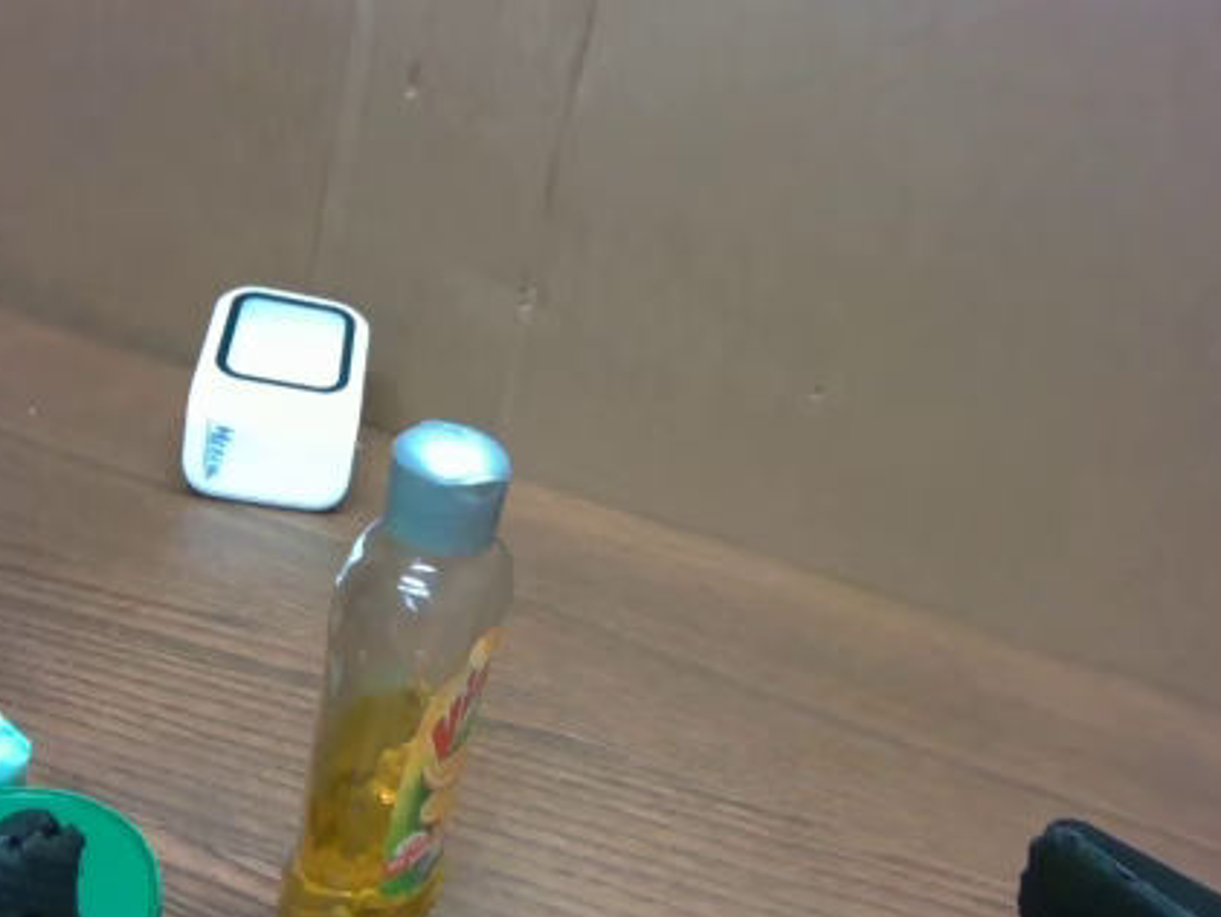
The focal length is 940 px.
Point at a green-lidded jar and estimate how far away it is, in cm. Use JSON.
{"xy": [123, 889], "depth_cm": 19.3}
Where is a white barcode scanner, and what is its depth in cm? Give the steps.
Location: (276, 390)
Edge pixels: (193, 386), (357, 409)
Size in pixels = sqrt((357 - 193)**2 + (409 - 386)**2) = 166 px
True size ~ 8.6 cm
Distance from the camera = focal length * true size / size in pixels = 940 * 8.6 / 166 = 48.7 cm
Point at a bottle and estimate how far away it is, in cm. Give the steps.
Location: (424, 578)
Edge pixels: (327, 673), (473, 709)
Size in pixels = sqrt((473 - 327)**2 + (709 - 673)**2) = 150 px
True size ~ 4.0 cm
Distance from the camera = focal length * true size / size in pixels = 940 * 4.0 / 150 = 25.1 cm
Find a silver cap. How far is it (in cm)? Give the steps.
Location: (450, 465)
Edge pixels: (440, 556), (455, 424)
Size in pixels = sqrt((455 - 440)**2 + (556 - 424)**2) = 133 px
True size ~ 3.4 cm
Distance from the camera = focal length * true size / size in pixels = 940 * 3.4 / 133 = 24.0 cm
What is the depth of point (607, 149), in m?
0.566
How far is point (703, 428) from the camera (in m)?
0.616
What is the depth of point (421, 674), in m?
0.243
